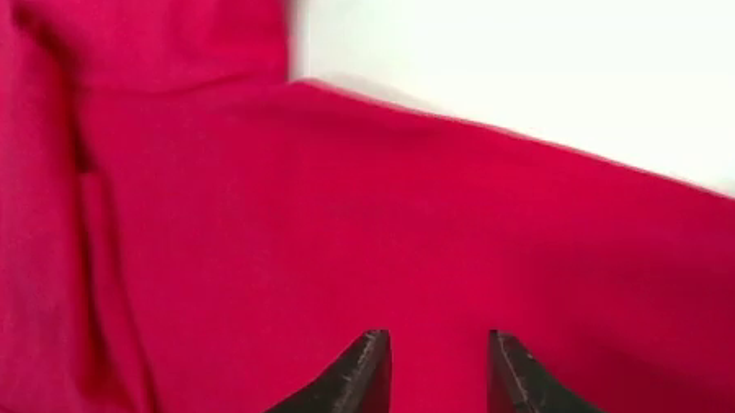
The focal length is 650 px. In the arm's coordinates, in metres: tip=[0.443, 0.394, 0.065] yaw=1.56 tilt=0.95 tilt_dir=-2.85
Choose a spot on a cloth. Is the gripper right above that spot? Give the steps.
Cloth: pixel (654, 309)
Where the gripper would land: (503, 329)
Gap right in the image: about 0.044 m
Gap up in the image: about 0.006 m
Image right, in the arm's axes = (cos(yaw), sin(yaw)) = (cos(1.56), sin(1.56)) = (0.011, 1.000)
Image up, in the arm's axes = (-sin(yaw), cos(yaw)) = (-1.000, 0.011)
Move = gap right * image right + gap up * image up = 0.044 * (0.011, 1.000) + 0.006 * (-1.000, 0.011) = (-0.006, 0.044) m
Goal = tip + move = (0.443, 0.394) + (-0.006, 0.044) = (0.437, 0.438) m
Distance to move = sqrt((-0.006)^2 + 0.044^2) = 0.044 m
Lined up (within 0.02 m)? 0.044 >= 0.02, so no
